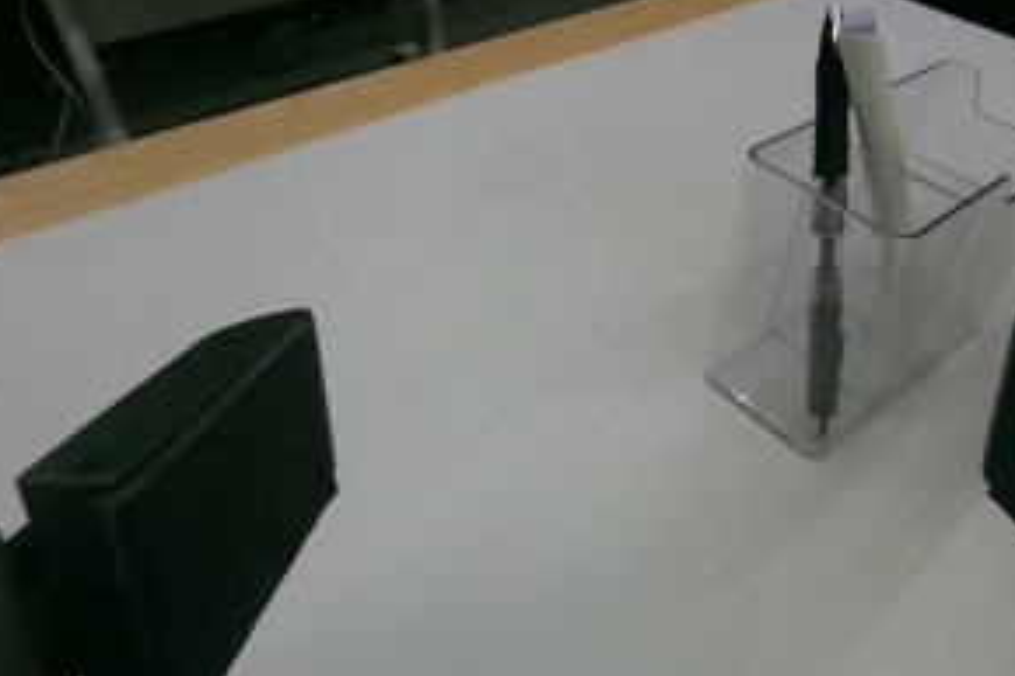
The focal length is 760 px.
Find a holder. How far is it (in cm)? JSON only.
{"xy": [988, 201], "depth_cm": 24.0}
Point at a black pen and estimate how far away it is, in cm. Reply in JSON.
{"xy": [831, 159], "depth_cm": 25.8}
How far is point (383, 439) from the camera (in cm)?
28.8
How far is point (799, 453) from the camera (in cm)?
29.0
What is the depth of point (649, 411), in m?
0.30
